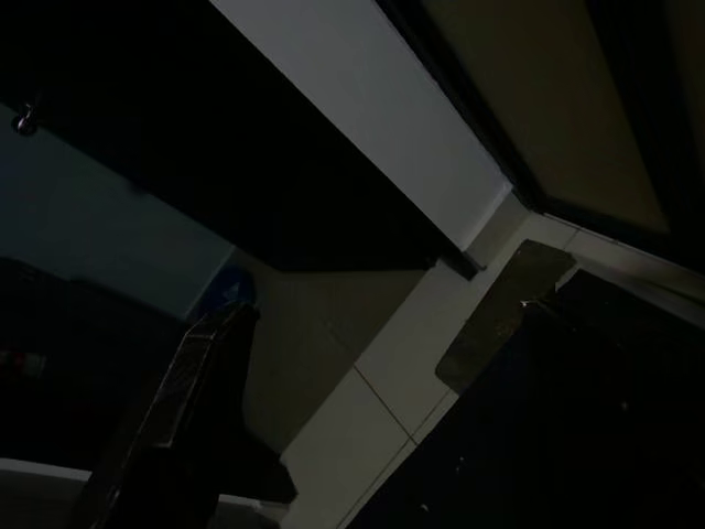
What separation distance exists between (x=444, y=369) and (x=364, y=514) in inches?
14.03

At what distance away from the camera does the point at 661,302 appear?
2.703ft

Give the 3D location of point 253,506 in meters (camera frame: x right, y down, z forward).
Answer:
(-0.239, 0.568, 1.035)

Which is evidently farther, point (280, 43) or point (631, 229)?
point (631, 229)

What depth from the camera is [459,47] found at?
75.8 cm

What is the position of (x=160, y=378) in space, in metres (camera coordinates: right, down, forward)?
(-0.034, 0.020, 0.077)

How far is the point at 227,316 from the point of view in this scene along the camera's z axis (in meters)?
0.093

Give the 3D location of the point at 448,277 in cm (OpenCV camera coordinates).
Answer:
(23.7, 4.2, 116.6)

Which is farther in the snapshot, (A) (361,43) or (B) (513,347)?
(B) (513,347)

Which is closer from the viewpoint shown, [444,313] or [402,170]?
[402,170]

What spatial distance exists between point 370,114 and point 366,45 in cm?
11.2

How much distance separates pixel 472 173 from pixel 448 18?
34.7cm

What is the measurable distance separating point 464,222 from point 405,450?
1.712 feet

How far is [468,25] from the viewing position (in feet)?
2.277

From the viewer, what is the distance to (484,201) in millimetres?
1024

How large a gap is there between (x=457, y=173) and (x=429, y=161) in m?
0.084

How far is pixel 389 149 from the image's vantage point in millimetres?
861

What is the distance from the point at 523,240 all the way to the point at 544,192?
0.126 metres

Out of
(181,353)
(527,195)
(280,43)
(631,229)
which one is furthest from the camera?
(527,195)

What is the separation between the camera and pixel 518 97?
77.2cm

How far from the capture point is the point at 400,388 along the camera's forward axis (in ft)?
3.553

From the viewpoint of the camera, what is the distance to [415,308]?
1186mm

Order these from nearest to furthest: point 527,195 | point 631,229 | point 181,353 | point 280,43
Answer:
point 181,353, point 280,43, point 631,229, point 527,195
